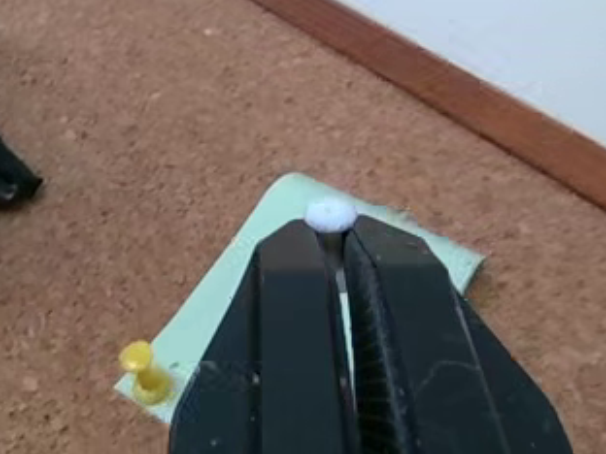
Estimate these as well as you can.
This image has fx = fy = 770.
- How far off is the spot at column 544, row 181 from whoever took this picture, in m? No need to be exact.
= 0.19
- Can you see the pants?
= no
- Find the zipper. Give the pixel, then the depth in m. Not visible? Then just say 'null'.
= null
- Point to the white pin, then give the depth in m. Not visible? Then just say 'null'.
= column 331, row 218, 0.10 metres
